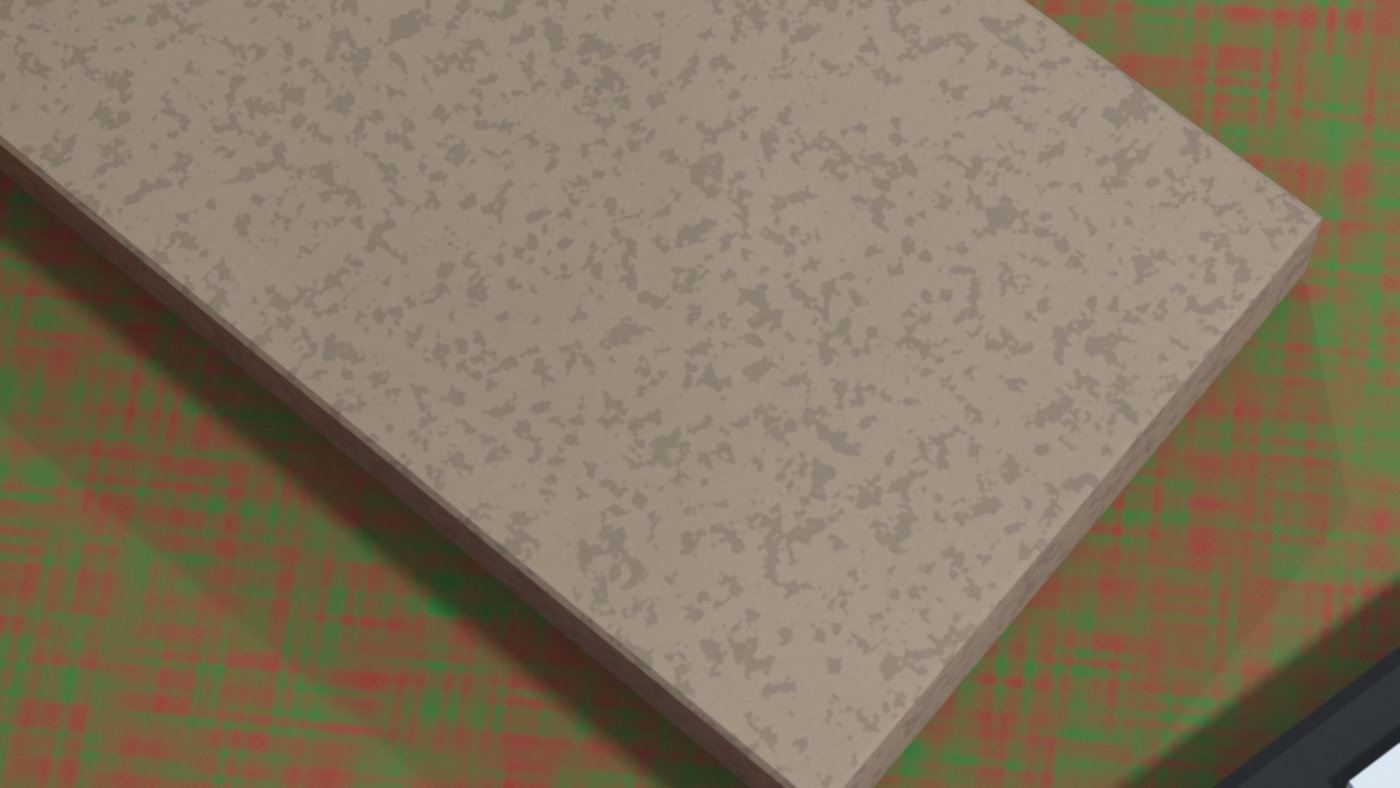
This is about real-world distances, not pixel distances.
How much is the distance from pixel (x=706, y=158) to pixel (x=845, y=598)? about 0.059 m
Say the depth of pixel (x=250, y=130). about 0.422 m
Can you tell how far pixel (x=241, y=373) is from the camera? about 0.434 m
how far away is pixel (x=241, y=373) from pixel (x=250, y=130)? about 0.033 m
